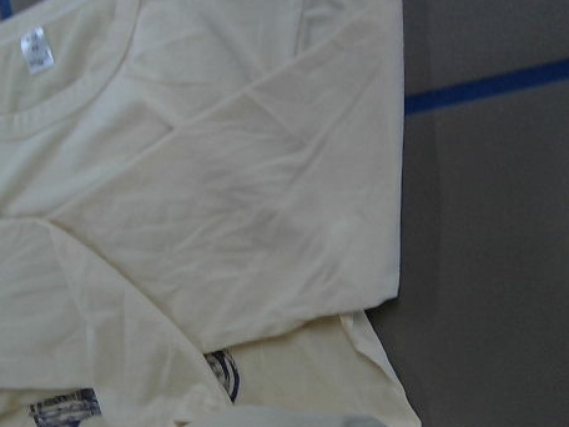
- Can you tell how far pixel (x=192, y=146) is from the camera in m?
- ~0.359 m.
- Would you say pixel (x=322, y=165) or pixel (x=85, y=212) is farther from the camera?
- Pixel (x=85, y=212).
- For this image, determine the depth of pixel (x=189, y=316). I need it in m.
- ~0.373 m.
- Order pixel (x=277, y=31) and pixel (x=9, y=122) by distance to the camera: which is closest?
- Pixel (x=277, y=31).
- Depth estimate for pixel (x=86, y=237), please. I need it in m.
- ~0.394 m.
